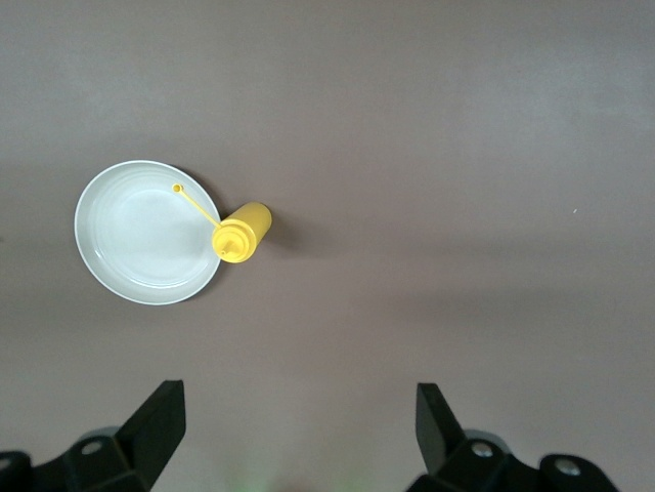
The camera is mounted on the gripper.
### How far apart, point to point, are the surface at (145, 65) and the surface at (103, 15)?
Approximately 2.9 inches

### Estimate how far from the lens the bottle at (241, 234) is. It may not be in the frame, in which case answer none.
Approximately 16.1 inches

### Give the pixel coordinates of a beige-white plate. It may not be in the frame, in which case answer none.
(144, 231)

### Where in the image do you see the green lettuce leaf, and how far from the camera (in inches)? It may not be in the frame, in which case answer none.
none

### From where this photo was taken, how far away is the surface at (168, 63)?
Approximately 19.7 inches

